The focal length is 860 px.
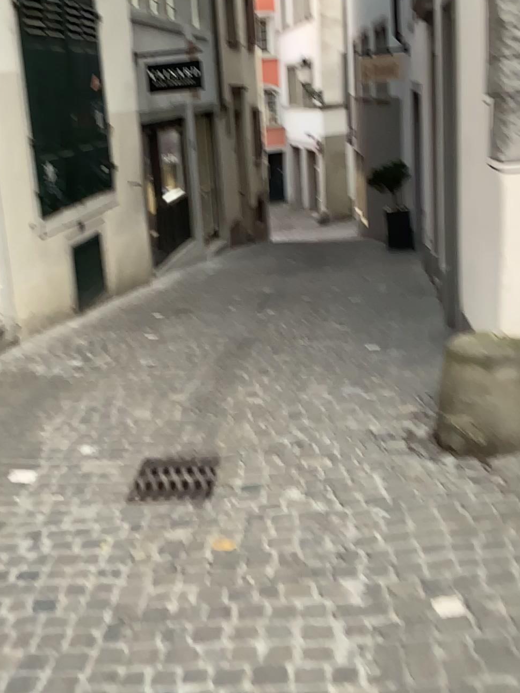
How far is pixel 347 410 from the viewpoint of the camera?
15.0ft

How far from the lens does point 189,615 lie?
276cm

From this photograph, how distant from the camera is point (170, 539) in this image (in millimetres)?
3299

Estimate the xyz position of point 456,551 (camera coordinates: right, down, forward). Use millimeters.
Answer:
(662, 693, 2999)

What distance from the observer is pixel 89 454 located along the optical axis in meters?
4.23

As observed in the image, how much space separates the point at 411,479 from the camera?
363 centimetres

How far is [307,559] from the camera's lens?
120 inches

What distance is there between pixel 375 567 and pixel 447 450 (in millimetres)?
1056

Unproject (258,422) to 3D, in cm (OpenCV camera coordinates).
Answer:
(-1, 40, 452)

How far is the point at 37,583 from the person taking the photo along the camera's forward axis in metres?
3.02

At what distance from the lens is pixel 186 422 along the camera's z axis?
4.62 m

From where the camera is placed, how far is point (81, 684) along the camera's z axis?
2.45 m

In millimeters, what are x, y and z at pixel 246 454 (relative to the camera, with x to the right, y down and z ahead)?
(-65, 513, 4107)
